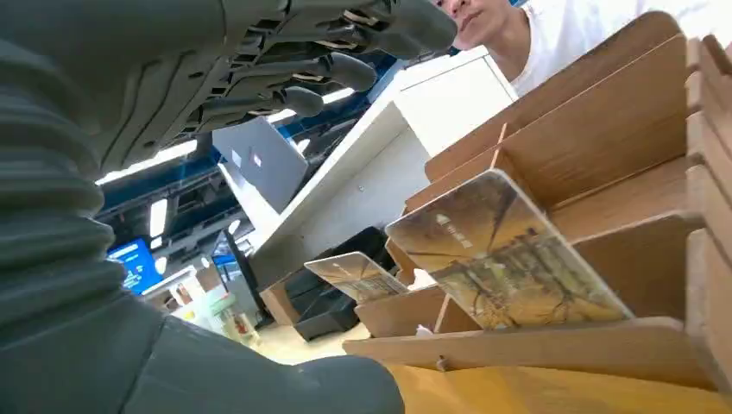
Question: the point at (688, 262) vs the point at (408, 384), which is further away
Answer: the point at (408, 384)

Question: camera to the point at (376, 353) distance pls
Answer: 21.1 cm

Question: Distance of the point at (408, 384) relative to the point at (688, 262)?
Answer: 14.5 cm

